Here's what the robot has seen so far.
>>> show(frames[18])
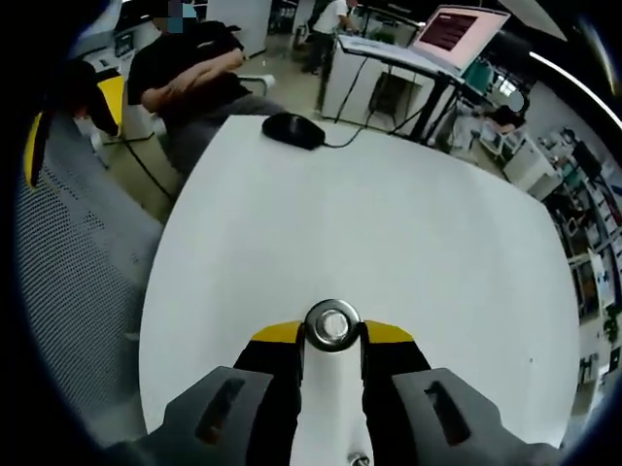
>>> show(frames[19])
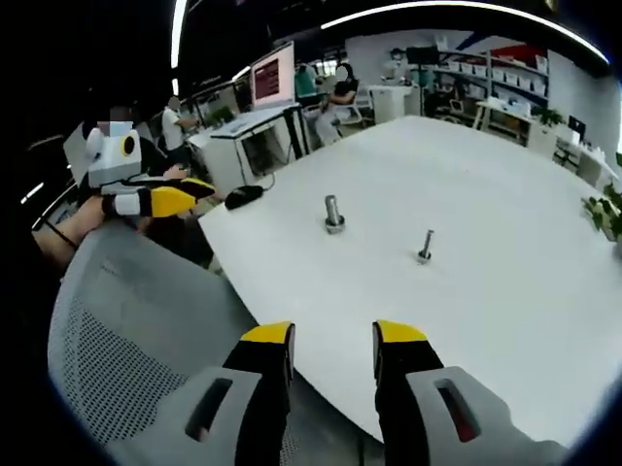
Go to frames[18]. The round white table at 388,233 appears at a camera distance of 10 in.
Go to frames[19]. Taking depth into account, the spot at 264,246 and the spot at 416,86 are 173 in apart.
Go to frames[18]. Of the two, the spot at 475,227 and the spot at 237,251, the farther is the spot at 475,227.
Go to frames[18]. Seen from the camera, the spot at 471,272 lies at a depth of 10 in.
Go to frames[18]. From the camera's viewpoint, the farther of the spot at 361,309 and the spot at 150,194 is the spot at 150,194.
